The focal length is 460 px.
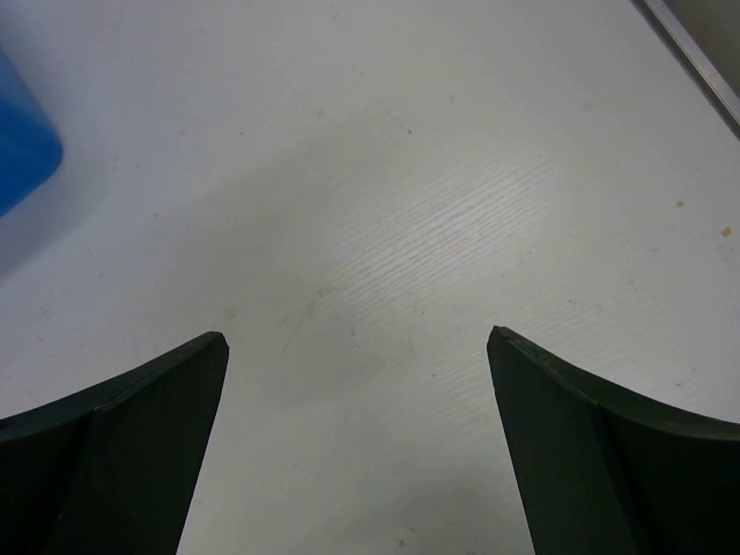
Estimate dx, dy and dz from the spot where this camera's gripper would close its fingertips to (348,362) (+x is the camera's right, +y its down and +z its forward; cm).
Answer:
(-1.0, 3.4, 14.8)

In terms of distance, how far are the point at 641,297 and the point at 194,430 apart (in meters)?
0.27

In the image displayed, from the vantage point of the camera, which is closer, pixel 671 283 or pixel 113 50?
pixel 671 283

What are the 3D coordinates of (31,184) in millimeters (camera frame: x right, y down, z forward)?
(-257, -73, 341)

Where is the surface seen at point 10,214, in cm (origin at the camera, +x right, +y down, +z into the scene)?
(-28.0, -5.1, 34.9)

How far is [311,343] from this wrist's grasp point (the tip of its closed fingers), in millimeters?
159

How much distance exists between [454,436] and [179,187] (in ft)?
0.85

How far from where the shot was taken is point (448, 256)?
298mm

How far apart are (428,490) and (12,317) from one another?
1.059 ft

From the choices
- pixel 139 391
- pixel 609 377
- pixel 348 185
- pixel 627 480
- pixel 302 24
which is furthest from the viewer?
pixel 302 24

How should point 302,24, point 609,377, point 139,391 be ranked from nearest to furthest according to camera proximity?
point 139,391 → point 609,377 → point 302,24

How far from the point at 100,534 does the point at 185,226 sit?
10.83 inches

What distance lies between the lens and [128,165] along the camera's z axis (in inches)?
13.46

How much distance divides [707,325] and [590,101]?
0.16 meters

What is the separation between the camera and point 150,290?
32.3 cm

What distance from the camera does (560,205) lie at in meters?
0.29

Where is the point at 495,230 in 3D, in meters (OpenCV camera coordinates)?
(0.080, -0.033, 0.297)

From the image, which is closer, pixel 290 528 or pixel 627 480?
pixel 627 480

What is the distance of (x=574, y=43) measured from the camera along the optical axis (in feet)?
1.02

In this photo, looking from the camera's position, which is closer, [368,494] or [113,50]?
[368,494]

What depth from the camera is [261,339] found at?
30.7cm

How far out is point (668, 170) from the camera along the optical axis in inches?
11.45

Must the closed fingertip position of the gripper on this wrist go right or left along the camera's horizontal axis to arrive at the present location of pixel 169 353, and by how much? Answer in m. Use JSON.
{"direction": "left", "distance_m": 0.049}

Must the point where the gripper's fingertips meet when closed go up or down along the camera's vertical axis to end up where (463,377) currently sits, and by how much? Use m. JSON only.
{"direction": "down", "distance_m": 0.041}

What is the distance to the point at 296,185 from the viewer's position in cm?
32.1

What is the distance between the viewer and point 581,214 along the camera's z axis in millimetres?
292

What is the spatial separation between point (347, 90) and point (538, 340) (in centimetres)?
21.7
